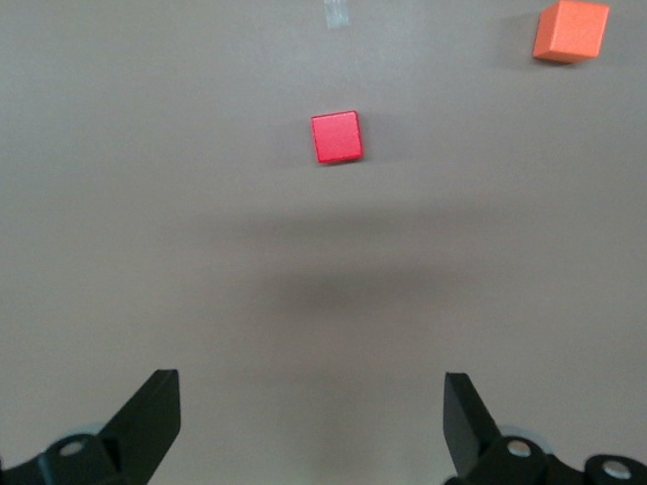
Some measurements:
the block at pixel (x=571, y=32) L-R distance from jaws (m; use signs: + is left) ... -0.240
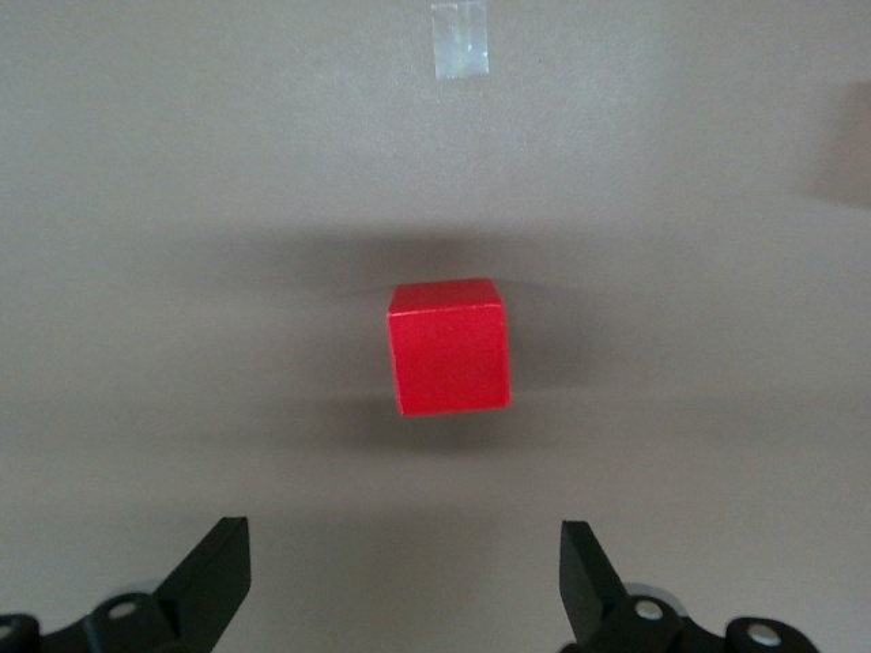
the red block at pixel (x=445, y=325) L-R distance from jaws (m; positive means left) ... -0.013
